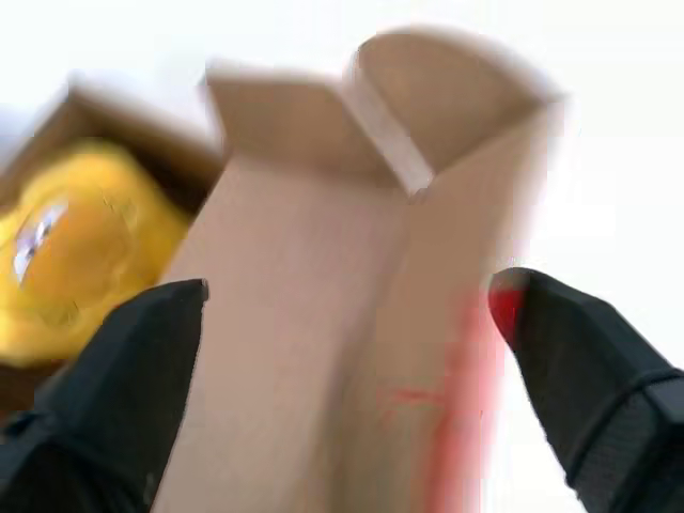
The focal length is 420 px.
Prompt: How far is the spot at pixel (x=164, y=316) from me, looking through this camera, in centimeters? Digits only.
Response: 7.6

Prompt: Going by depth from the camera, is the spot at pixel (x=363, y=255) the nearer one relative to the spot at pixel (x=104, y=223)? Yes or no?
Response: yes

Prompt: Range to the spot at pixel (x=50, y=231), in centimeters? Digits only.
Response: 18.2

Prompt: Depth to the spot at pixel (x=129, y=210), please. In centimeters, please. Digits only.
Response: 20.0

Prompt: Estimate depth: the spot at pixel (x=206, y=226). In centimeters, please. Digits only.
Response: 18.9

